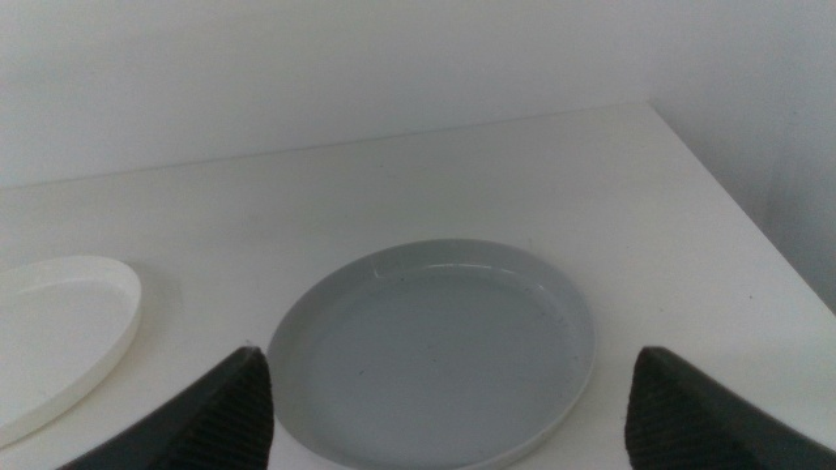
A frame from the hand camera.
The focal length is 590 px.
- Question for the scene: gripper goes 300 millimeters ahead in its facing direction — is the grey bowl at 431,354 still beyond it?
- No.
